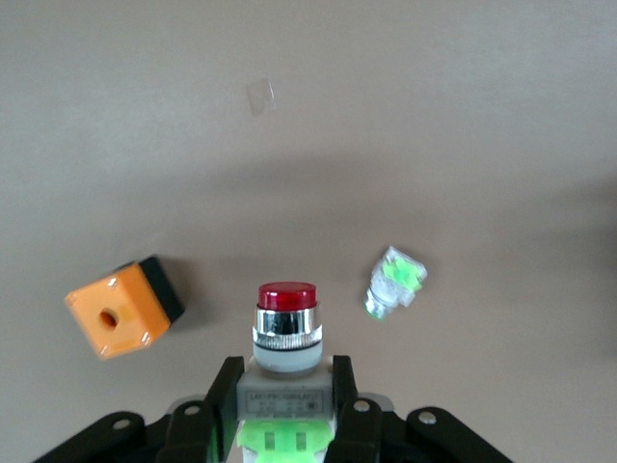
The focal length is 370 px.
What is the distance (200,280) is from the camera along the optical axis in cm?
41.2

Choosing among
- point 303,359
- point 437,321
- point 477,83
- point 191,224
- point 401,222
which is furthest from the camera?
point 191,224

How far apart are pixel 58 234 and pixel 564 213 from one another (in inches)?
20.72

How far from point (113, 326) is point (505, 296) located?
38.9 centimetres

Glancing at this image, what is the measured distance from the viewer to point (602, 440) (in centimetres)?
36.9

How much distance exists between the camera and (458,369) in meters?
0.380

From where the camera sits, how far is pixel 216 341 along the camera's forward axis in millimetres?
435

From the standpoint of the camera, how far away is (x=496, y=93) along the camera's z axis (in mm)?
297

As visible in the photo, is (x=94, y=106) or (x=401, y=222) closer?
(x=401, y=222)

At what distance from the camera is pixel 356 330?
39.0 cm

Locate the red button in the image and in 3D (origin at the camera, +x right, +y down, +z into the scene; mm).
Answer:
(286,333), at (-9, 36, 139)

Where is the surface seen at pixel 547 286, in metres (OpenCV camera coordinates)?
(0.213, 0.046, 0.336)

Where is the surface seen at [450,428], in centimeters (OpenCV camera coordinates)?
(3.9, 5.4, 10.3)

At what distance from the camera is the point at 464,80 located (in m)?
0.299

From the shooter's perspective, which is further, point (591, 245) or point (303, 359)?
point (591, 245)

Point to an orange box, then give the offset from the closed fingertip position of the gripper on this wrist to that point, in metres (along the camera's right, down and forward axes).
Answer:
(123, 307), offset (-0.175, 0.008, 0.202)

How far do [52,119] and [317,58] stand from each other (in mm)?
288

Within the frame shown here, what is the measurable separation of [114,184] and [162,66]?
136mm

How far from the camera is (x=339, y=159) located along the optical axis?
339 millimetres
